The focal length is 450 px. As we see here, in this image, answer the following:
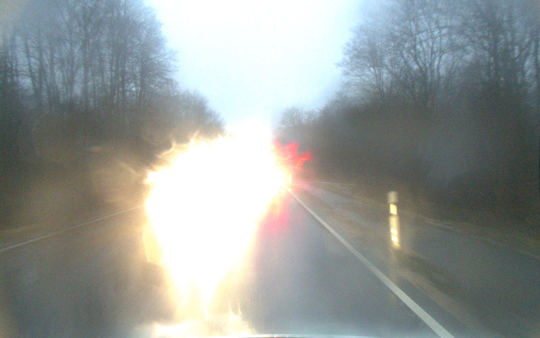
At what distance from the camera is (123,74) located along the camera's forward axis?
33.4 meters

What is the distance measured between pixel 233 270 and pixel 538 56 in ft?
107

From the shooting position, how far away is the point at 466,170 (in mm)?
28737

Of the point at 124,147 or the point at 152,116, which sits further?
the point at 124,147

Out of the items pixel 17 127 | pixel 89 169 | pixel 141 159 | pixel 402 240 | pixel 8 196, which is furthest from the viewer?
pixel 141 159

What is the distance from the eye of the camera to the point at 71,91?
3136 cm

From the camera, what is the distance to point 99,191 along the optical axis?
28.4 m

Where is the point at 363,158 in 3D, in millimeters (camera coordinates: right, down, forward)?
(8523, -692, 43637)

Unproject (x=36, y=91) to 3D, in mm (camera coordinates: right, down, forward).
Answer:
(-14706, -4377, 28059)

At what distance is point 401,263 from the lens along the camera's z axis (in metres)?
7.73

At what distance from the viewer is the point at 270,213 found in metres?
23.7

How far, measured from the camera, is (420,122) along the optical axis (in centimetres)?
3391

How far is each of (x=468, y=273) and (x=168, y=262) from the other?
4817 mm

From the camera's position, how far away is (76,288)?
19.4 ft

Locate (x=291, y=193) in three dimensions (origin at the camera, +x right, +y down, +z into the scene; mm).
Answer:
(893, 1351, 23658)

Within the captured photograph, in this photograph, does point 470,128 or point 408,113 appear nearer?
point 470,128

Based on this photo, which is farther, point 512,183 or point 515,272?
point 512,183

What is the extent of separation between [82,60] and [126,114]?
15.5ft

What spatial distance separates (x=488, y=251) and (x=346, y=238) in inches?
113

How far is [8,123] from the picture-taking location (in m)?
30.2

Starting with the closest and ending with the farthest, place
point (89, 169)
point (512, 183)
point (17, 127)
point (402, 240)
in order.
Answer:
point (402, 240)
point (512, 183)
point (17, 127)
point (89, 169)

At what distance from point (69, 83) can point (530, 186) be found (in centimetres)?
2945

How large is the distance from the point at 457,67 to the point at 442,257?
49.0ft
